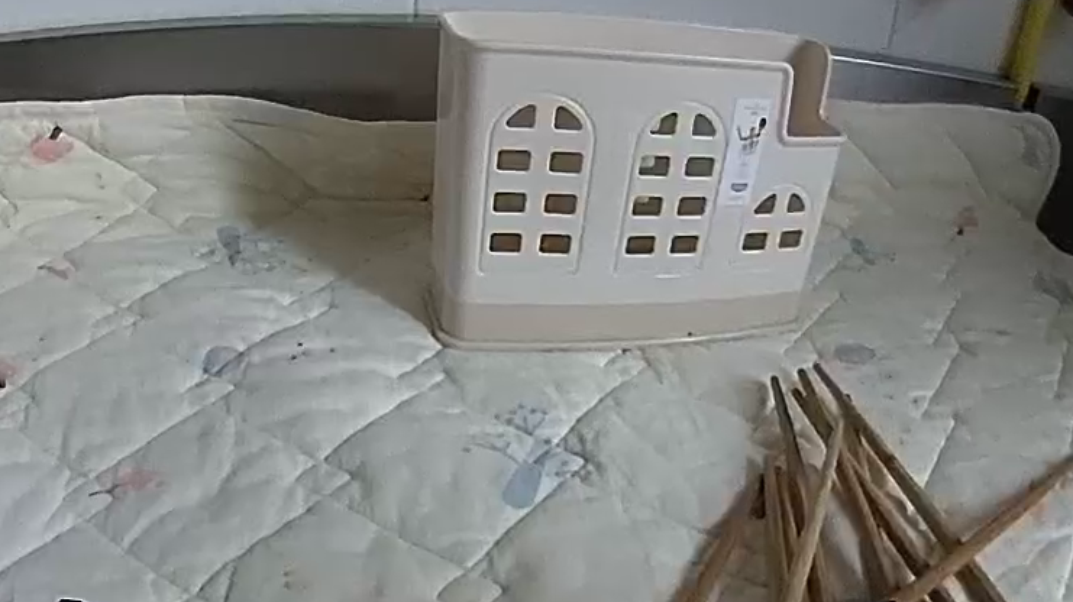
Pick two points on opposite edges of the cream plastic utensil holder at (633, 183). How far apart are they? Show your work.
Actual span ≈ 15.7 cm
Opposite edges: (630, 343), (643, 21)
Span in the image = √((643 − 630)² + (343 − 21)²) = 322 px
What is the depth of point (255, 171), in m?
0.505
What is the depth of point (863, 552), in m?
0.310
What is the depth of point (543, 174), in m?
0.373
